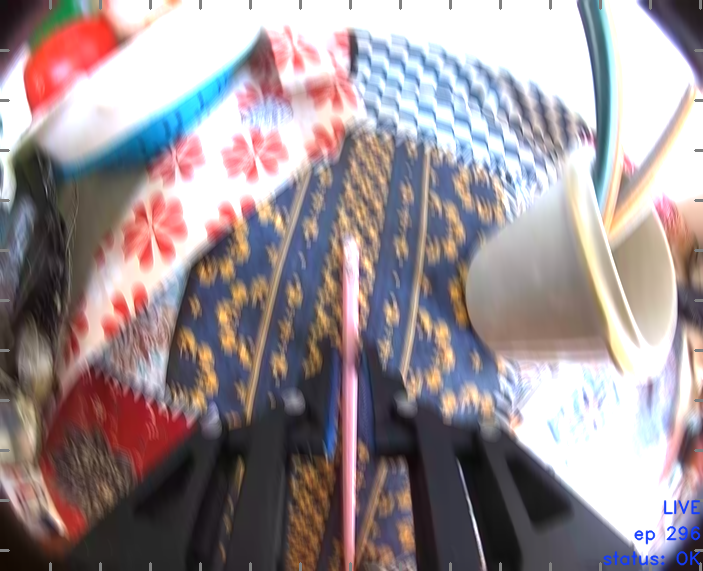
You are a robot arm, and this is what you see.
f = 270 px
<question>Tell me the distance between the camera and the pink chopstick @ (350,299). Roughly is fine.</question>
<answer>127 millimetres</answer>
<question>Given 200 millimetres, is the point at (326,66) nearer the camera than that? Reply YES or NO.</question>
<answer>YES</answer>
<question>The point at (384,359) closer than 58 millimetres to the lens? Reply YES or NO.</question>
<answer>NO</answer>
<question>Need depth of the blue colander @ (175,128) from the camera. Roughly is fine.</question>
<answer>123 millimetres</answer>
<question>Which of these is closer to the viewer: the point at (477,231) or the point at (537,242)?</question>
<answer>The point at (537,242)</answer>
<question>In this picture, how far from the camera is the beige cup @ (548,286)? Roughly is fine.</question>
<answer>74 millimetres</answer>
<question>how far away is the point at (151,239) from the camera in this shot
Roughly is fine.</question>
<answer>113 millimetres</answer>
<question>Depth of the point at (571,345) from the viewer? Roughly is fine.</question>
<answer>69 millimetres</answer>
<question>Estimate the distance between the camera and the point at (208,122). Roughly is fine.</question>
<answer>140 millimetres</answer>
